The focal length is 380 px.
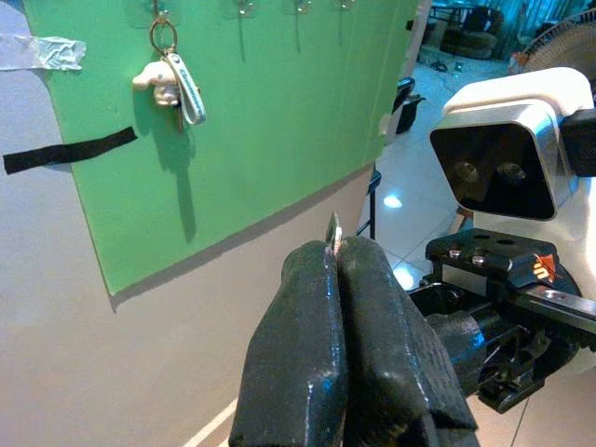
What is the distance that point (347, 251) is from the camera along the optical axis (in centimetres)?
8.8

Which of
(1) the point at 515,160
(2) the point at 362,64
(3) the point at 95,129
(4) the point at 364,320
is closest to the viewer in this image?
(4) the point at 364,320

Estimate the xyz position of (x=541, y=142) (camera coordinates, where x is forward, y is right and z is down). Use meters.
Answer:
(0.117, 0.074, -0.026)

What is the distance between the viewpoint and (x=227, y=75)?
0.407 meters

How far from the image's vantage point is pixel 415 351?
0.061m

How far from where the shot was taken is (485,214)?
0.156 meters

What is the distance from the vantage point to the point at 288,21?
440mm

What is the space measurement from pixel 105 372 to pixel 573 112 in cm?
54.3

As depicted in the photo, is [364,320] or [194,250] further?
[194,250]

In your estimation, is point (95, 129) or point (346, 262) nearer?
point (346, 262)

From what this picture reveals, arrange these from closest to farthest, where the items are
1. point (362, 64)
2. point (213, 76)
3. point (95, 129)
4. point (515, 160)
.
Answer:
point (515, 160) < point (95, 129) < point (213, 76) < point (362, 64)

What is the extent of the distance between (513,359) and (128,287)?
1.378 ft

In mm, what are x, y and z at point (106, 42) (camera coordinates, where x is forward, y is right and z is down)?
(303, -157, -148)

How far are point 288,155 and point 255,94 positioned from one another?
0.122 meters

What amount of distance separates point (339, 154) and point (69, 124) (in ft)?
1.478

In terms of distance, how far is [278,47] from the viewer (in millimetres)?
446

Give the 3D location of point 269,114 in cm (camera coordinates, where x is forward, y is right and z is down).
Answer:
(48.4, -4.0, -14.3)

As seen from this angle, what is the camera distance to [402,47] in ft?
2.213

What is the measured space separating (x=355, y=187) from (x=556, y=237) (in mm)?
670

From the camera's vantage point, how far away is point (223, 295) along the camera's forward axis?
0.609 m

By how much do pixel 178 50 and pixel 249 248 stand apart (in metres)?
0.319

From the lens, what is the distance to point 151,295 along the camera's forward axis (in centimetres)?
47.9

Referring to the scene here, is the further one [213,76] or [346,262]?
[213,76]
